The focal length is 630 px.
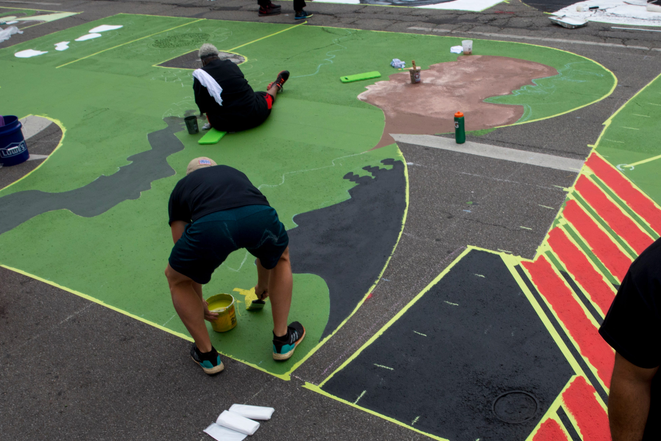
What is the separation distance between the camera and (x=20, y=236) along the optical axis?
7.01 meters

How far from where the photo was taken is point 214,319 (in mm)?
4943

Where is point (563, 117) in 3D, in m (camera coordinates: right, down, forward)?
(3.03, -1.33, 8.08)

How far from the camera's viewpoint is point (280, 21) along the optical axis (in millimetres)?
14506

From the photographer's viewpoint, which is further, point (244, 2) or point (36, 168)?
point (244, 2)

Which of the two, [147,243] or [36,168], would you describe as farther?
[36,168]

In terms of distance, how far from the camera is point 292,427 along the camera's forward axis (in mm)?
4039

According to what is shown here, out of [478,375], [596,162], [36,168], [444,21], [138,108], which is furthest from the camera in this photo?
[444,21]

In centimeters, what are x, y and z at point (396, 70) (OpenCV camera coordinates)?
(112, -244, 1059)

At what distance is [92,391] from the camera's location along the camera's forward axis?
15.2ft

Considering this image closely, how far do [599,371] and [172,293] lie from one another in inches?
115

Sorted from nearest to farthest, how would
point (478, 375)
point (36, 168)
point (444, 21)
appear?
point (478, 375) → point (36, 168) → point (444, 21)

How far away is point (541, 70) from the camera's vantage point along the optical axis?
387 inches

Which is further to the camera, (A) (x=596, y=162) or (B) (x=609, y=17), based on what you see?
(B) (x=609, y=17)

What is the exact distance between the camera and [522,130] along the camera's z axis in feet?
25.9

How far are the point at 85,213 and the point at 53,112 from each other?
387cm

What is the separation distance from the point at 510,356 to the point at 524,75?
21.3 ft

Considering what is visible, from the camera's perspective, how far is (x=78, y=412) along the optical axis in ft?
14.6

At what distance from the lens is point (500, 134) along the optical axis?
783 cm

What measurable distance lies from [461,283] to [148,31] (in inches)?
456

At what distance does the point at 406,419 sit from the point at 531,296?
5.23ft

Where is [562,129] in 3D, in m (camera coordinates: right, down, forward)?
(2.90, -1.13, 7.75)

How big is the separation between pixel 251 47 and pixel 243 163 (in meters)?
5.39
